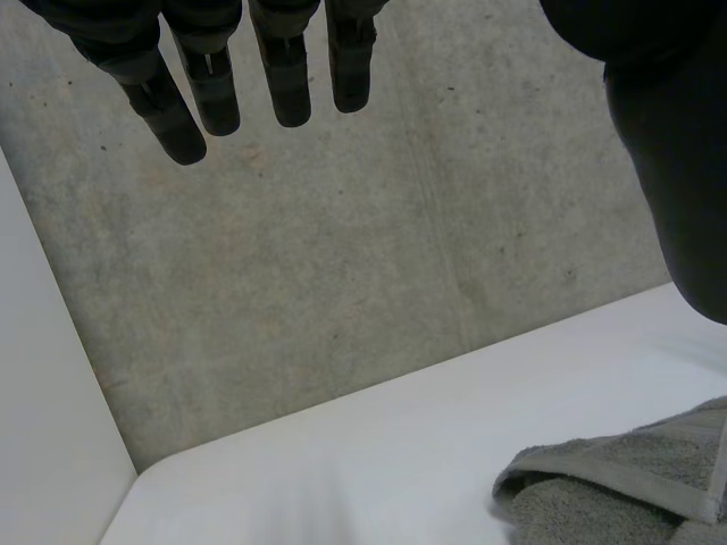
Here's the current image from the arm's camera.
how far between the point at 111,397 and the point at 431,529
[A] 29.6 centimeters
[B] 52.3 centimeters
[B] 52.3 centimeters
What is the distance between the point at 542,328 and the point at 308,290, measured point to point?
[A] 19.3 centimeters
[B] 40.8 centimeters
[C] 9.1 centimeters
[B] 40.8 centimeters
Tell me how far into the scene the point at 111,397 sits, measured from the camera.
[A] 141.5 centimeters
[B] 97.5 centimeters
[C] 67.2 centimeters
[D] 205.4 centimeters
[C] 67.2 centimeters
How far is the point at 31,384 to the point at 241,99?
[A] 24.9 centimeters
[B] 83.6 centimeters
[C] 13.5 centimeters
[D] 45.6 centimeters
[D] 45.6 centimeters
